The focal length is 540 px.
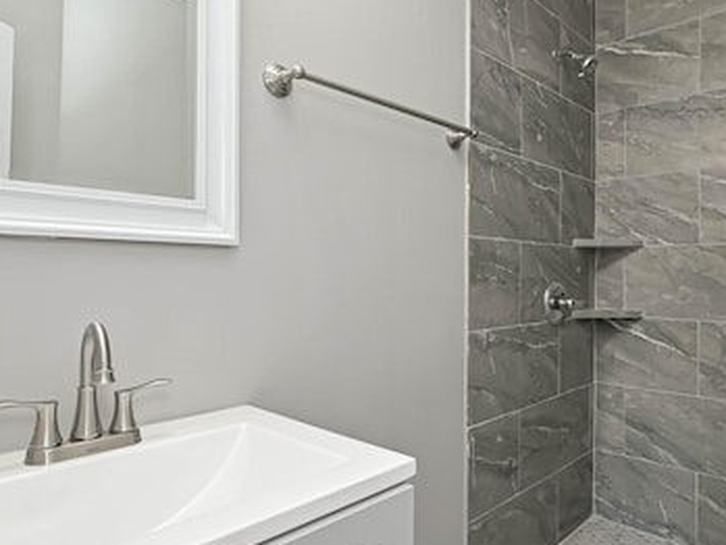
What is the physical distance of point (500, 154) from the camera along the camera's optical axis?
182 centimetres

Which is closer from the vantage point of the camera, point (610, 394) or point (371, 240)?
point (371, 240)

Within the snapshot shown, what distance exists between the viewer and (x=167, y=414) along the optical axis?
3.62ft

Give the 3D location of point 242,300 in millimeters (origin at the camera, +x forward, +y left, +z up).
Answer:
(1211, 240, -59)

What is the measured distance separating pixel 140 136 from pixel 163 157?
51 millimetres

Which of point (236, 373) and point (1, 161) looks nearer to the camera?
point (1, 161)

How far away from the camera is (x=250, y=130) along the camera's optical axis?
3.99ft

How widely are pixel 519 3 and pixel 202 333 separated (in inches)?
63.5

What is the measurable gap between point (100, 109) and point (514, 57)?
1397 mm

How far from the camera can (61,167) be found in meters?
1.02

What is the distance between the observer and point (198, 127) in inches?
45.2

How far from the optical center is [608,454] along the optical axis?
2.28m

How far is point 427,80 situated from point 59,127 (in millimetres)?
957

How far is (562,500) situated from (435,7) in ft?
6.28

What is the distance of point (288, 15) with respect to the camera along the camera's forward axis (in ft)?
4.17

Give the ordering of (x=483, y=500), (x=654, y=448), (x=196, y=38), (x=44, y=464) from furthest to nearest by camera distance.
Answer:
(x=654, y=448) > (x=483, y=500) > (x=196, y=38) > (x=44, y=464)

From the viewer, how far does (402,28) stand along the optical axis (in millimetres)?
1524

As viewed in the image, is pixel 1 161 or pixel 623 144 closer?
pixel 1 161

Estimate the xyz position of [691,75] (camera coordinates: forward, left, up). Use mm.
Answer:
(2014, -1361, 817)

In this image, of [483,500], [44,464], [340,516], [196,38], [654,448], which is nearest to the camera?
[340,516]

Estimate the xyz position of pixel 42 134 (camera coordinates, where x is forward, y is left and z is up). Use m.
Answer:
(1.00, 0.51, 0.23)

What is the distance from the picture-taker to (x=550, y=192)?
2.05 meters

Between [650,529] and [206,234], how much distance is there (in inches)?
85.8
